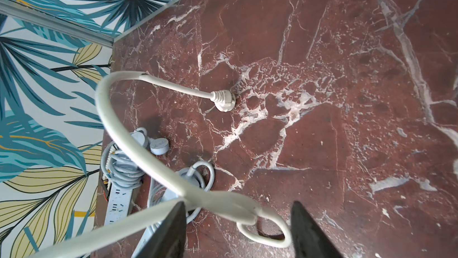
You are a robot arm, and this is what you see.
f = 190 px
side offset the white plug at (223, 98) (inches): left by 1
the white plug at (223, 98) depth estimate (inches): 12
